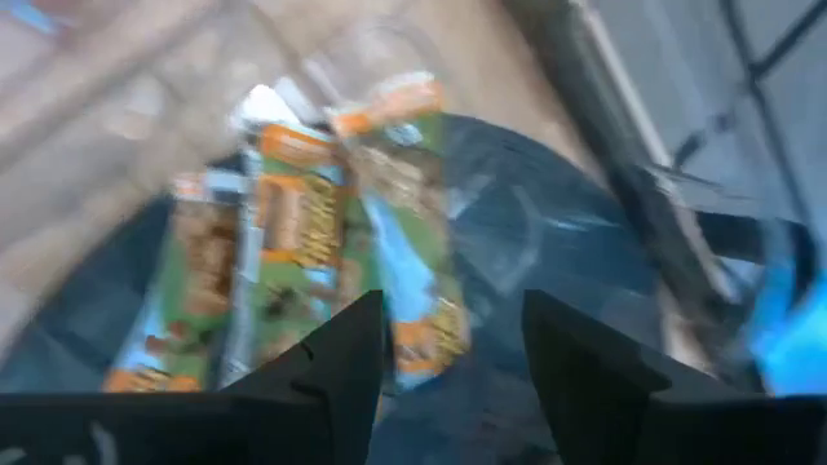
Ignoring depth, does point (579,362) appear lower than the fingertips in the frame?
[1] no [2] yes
[2]
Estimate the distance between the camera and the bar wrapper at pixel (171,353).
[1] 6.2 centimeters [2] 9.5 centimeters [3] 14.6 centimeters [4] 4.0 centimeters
[3]
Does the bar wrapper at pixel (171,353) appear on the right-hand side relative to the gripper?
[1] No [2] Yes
[1]
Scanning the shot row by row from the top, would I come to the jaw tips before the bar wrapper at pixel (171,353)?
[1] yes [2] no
[1]
